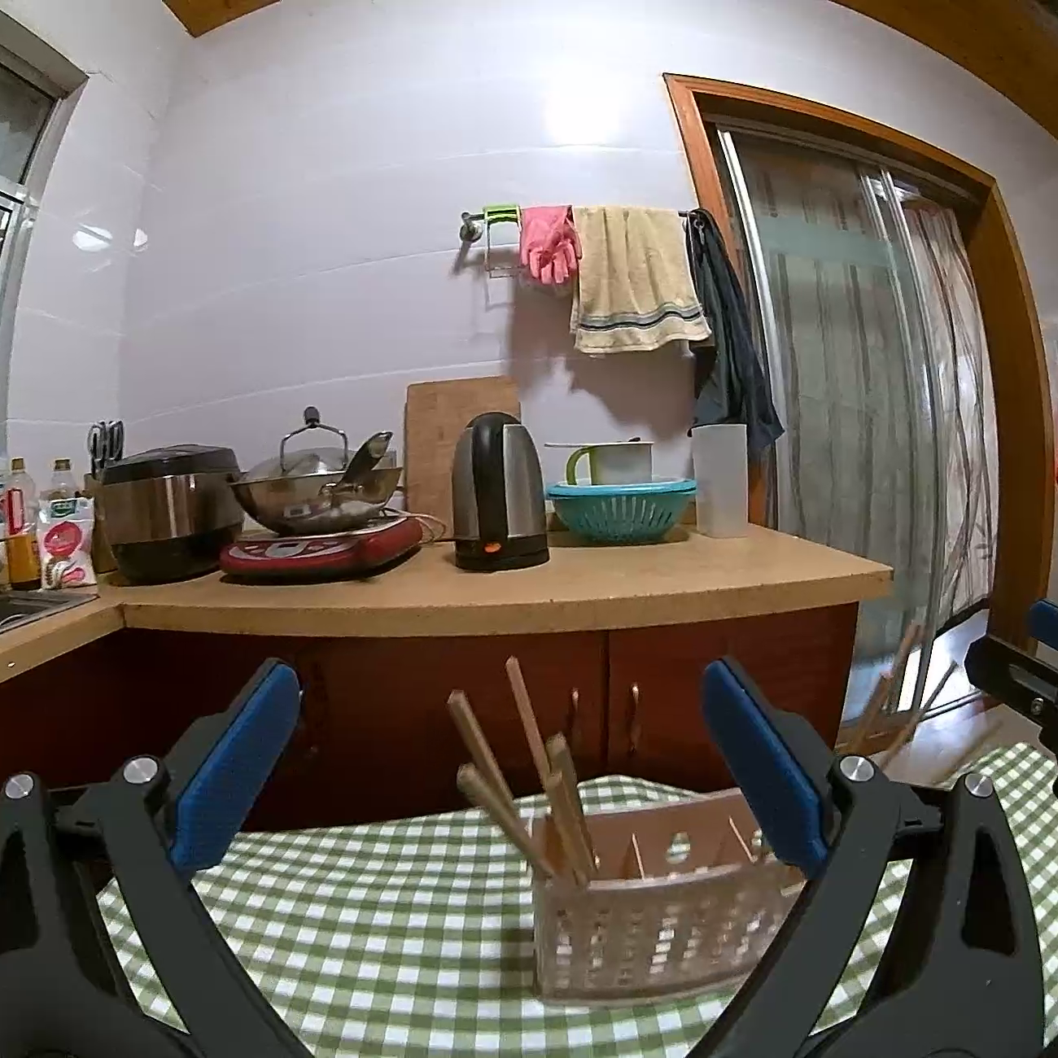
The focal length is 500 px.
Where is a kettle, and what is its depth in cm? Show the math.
Pixel: (499, 509)
Endpoints: (452, 493), (543, 488)
Size in the image = sqrt((543 - 452)^2 + (493 - 488)^2) = 91 px
Real size ≈ 13.8 cm
Distance from the camera = focal length * real size / size in the image = 500 * 13.8 / 91 = 75.8 cm
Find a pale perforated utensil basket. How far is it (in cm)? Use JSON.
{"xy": [684, 909], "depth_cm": 19.1}
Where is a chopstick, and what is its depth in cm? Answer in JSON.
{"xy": [471, 784], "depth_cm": 16.3}
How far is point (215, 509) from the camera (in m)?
0.83
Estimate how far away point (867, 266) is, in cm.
120.1
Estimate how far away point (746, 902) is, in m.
0.19
